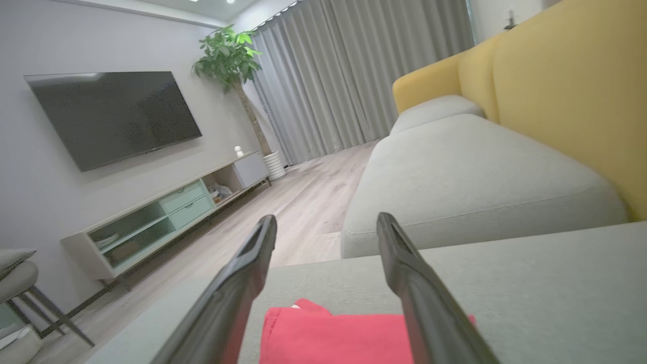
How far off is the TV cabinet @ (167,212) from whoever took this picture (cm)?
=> 200.9 centimeters.
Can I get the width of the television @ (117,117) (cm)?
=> 71.3 centimeters.
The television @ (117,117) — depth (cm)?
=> 198.8 centimeters.
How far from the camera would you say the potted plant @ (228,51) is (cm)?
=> 279.0 centimeters.
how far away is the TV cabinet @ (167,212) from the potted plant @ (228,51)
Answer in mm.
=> 1967 millimeters.
